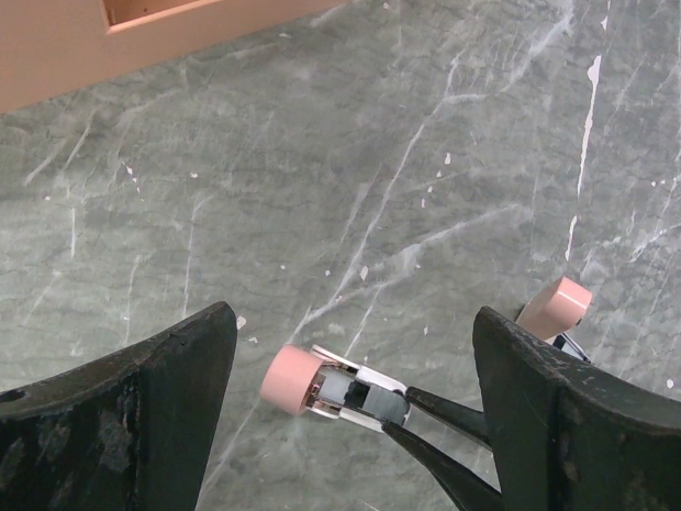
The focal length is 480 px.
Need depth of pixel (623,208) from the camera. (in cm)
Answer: 31.4 centimetres
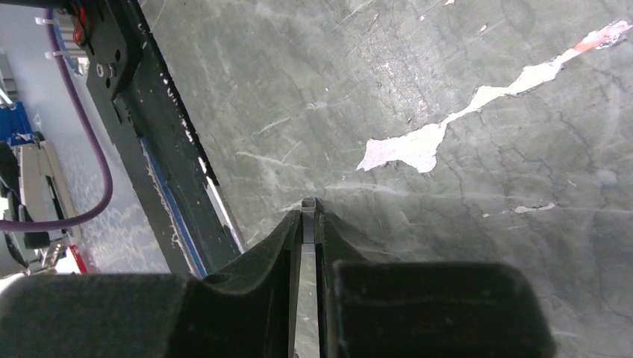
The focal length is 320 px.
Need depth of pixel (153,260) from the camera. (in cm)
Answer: 30.8 centimetres
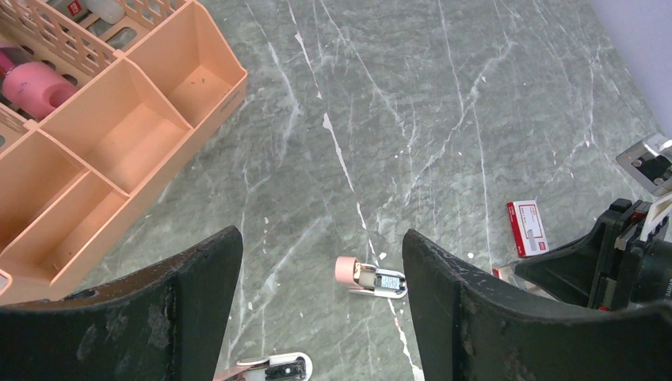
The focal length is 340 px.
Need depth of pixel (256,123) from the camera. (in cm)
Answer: 37.5 centimetres
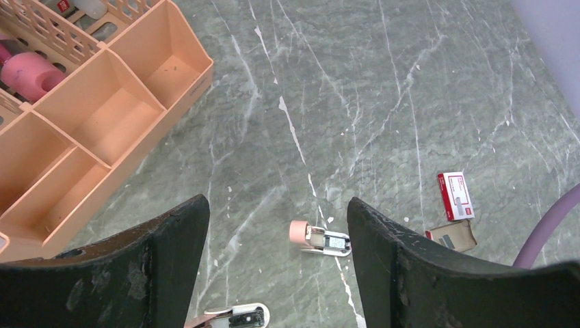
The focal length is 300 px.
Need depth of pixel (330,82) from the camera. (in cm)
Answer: 43.5 centimetres
